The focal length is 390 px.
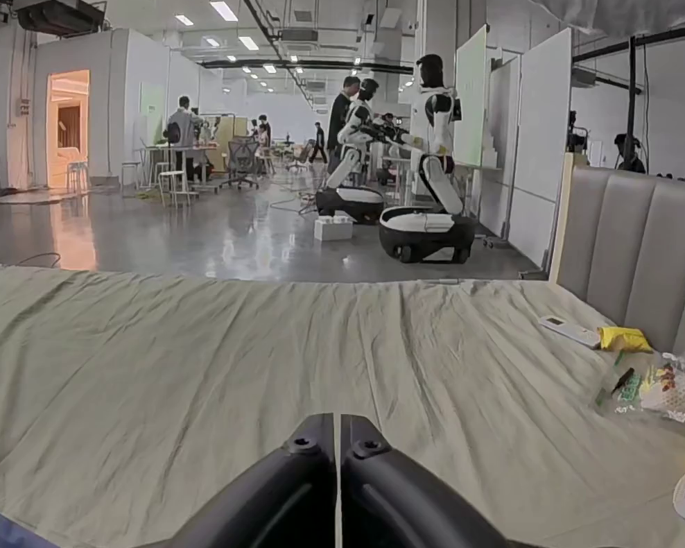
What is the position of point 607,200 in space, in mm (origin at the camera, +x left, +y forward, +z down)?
(-641, 801, -168)

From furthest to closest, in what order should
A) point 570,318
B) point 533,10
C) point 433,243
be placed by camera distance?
1. point 533,10
2. point 433,243
3. point 570,318

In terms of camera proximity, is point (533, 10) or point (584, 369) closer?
point (584, 369)

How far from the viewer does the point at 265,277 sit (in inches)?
101.65

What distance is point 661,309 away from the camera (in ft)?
2.043

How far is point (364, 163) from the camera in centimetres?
401.0

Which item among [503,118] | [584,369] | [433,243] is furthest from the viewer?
[503,118]

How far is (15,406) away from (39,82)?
26.019ft

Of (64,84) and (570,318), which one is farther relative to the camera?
(64,84)

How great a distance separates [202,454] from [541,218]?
9.232 ft

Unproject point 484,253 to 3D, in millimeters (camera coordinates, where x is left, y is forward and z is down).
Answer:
(-1182, 3144, -162)

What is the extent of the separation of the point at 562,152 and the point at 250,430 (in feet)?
8.460

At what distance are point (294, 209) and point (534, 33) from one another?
5.327 metres

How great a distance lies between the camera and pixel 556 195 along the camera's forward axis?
2389 mm

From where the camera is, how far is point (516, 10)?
17.441 feet

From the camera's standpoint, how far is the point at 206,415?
490 mm

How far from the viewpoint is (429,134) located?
2.611m

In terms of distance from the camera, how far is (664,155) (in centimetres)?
572.3

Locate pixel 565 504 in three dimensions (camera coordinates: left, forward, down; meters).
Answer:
(-0.249, 0.349, 0.262)

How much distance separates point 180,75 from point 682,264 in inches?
299.41

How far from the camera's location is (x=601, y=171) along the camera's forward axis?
836mm

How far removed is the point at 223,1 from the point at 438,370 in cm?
759.7

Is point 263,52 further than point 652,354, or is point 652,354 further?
point 263,52
